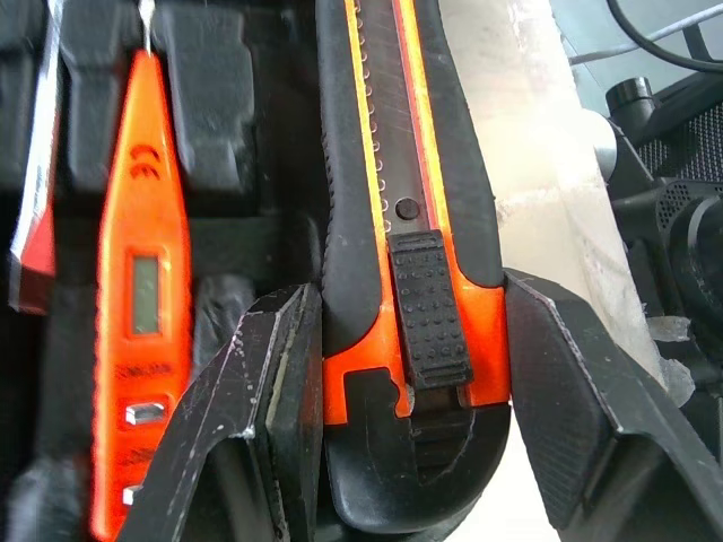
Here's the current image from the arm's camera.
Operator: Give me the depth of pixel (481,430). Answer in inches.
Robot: 3.6 inches from the camera.
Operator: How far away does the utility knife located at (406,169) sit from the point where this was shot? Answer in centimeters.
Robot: I'd say 10.6 centimeters.
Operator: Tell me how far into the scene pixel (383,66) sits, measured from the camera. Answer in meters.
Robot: I'd estimate 0.115 meters.
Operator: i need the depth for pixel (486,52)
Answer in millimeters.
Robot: I'd say 166 millimeters.
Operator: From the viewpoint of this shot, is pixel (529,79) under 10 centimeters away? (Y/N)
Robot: N
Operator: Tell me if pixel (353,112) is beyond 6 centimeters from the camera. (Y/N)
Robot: Y
